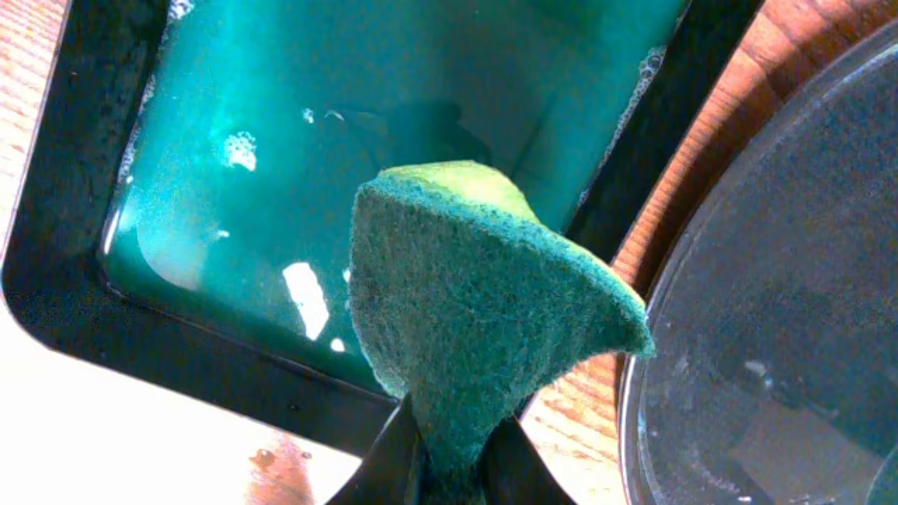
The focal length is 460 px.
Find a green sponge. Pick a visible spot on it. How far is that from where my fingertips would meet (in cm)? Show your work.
Where the fingertips would meet: at (447, 414), depth ~ 9.5 cm
Green sponge: at (487, 303), depth ~ 7.0 cm
Ahead = object depth - fingertip depth = 7.0 - 9.5 = -2.5 cm
Right of the fingertips ~ 0.6 cm
Down from the fingertips ~ -2.6 cm
Straight-line distance = sqrt(ahead**2 + right**2 + down**2) = sqrt((-2.5)**2 + 0.6**2 + (-2.6)**2) = 3.7 cm
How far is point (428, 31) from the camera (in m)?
0.17
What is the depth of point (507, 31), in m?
0.17
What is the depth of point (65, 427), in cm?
21.0
